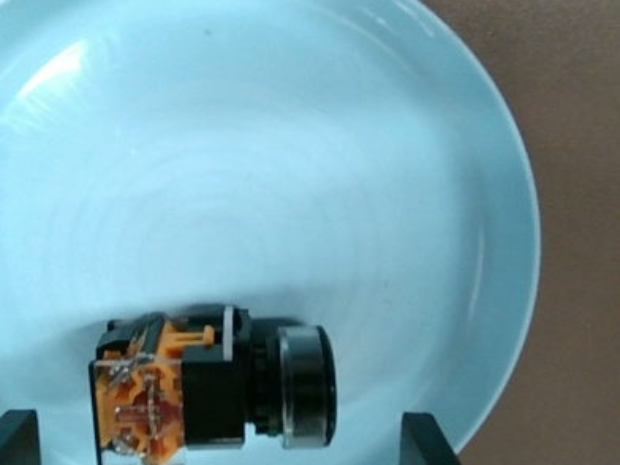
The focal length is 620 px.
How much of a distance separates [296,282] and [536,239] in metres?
0.071

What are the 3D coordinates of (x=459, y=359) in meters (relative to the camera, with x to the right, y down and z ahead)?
(0.047, 0.040, 0.199)

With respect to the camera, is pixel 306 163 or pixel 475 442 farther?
pixel 475 442

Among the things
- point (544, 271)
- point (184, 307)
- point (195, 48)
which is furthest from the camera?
point (544, 271)

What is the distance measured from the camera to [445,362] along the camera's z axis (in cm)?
20.0

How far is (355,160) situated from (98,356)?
3.60 inches

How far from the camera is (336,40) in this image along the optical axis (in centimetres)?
16.7

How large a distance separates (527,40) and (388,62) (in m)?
0.046

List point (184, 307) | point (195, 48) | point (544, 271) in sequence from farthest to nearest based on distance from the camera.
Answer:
point (544, 271), point (184, 307), point (195, 48)

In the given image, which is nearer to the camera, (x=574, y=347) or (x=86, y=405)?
(x=86, y=405)

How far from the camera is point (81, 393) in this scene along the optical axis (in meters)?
0.186

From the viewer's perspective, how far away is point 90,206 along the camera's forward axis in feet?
0.562

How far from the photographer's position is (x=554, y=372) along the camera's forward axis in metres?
0.220

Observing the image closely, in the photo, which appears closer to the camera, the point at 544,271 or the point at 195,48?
the point at 195,48

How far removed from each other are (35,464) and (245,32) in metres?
0.123

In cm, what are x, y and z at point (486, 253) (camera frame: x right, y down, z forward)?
(5.3, 0.6, 19.0)

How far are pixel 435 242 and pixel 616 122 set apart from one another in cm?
6.8

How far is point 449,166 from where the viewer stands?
182 mm

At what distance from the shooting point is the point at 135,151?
0.169m

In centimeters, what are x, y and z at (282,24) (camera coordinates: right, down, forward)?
(-0.8, -5.6, 16.3)

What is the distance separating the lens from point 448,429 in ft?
0.655

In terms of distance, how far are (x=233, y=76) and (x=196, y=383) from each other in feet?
0.275

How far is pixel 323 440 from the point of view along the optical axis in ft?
0.572
